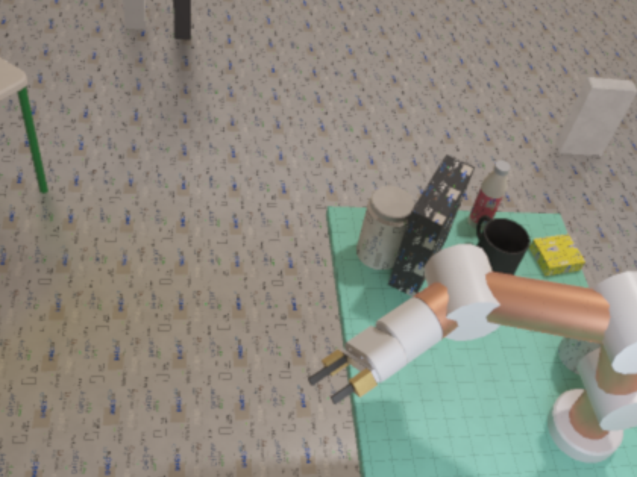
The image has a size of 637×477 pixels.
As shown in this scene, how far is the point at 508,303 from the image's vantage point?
3.278 ft

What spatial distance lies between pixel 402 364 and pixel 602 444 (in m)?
0.44

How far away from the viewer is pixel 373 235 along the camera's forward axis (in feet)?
4.39

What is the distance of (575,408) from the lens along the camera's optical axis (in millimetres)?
1176

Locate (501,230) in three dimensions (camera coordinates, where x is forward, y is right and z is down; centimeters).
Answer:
(142.8, 35.7, -1.5)

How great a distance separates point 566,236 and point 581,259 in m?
0.06

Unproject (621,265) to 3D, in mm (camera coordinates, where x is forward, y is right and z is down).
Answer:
(2732, 1152, 102)

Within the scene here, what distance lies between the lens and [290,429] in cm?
211.9

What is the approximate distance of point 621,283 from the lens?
0.96m

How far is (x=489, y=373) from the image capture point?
127.8 centimetres

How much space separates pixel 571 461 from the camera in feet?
3.87

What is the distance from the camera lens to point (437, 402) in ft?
4.02
